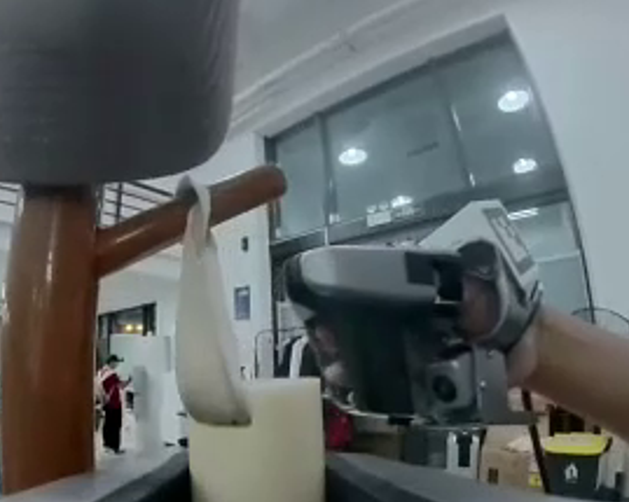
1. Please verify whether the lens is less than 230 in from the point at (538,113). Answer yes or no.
Yes.
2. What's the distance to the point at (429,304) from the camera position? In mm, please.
I'd say 189 mm.
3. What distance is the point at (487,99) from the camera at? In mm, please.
Depth: 3598 mm.
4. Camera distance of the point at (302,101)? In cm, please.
Looks like 443 cm.
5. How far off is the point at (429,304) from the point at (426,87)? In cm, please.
443 cm
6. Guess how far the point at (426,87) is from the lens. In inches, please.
Depth: 156 in.
